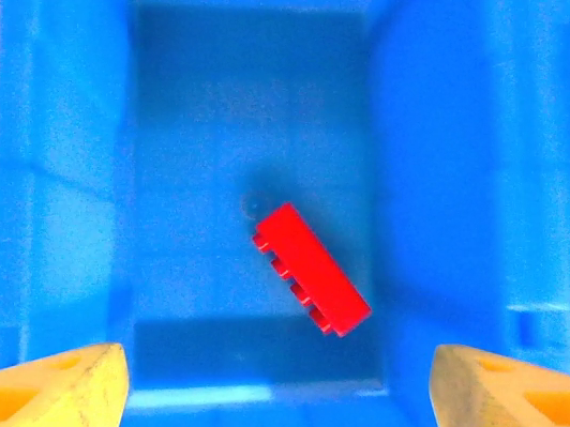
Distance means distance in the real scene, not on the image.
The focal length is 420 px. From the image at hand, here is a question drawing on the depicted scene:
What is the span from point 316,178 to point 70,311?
0.137 meters

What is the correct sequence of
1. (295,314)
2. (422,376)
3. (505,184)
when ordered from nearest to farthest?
(505,184)
(422,376)
(295,314)

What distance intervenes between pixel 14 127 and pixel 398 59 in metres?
0.169

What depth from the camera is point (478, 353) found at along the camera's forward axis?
0.085 meters

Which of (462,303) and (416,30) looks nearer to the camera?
(462,303)

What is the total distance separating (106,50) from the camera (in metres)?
0.173

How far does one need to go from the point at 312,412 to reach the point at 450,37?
0.536 feet

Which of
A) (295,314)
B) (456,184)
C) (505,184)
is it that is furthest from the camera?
(295,314)

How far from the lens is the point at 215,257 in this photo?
21.9cm

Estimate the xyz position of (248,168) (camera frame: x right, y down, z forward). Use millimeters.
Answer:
(-20, -24, 224)

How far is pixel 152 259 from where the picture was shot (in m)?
0.215

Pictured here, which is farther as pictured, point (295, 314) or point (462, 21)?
point (295, 314)

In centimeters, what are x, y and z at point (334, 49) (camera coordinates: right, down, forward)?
(2.8, -9.2, 23.5)

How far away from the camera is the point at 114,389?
8.7cm

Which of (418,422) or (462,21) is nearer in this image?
(462,21)

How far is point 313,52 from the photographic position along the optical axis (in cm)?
23.3

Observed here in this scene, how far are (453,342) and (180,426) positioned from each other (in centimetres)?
11.5

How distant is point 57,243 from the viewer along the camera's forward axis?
127 millimetres

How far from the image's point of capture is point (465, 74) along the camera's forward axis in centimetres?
14.6

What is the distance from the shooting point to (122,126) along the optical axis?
0.653ft

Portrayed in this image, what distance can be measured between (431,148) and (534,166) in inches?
1.82

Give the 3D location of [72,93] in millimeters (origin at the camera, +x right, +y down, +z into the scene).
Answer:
(-71, -40, 137)

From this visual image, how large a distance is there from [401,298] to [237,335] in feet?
0.278
